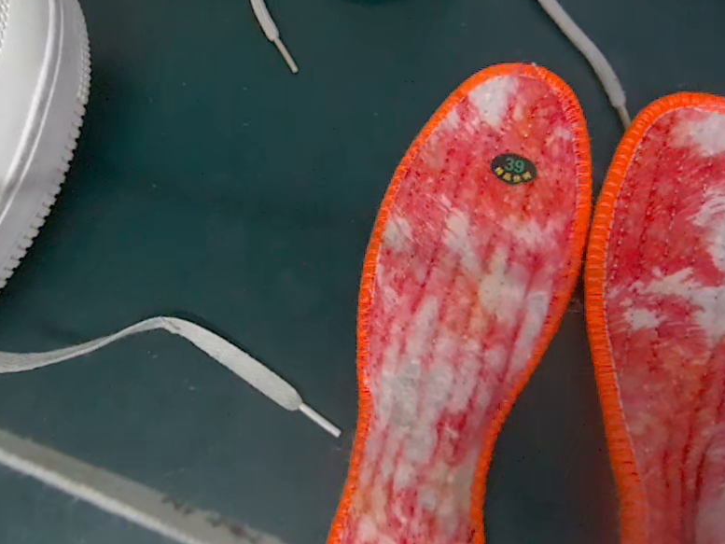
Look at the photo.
What's the z-distance of the surface at (511, 236) from the camera? Answer in a sentence.
Answer: Along the camera's viewing axis, the surface at (511, 236) is 0.251 meters out.
Please report the distance between the lens and the surface at (422, 509). Answer in a sentence.
Answer: The range from the camera to the surface at (422, 509) is 0.219 meters.
what is distance between the surface at (422, 509) and the surface at (297, 161)
Answer in a sentence.
Answer: Between the surface at (422, 509) and the surface at (297, 161), the distance is 0.140 meters.
From this vantage point, how far off is the surface at (297, 161)? Answer in a sentence.
Answer: The z-distance from the camera to the surface at (297, 161) is 0.274 meters.
How far away from the viewer does the surface at (346, 34) sit? Answer in a sentence.
Answer: The estimated depth of the surface at (346, 34) from the camera is 0.291 meters.
Along the viewing direction, how far away is the surface at (706, 187)? Answer in a sentence.
Answer: The surface at (706, 187) is at a depth of 0.256 meters.
Is the surface at (512, 267) less than 0.5 meters out from the lens? (Y/N)
Answer: Y.
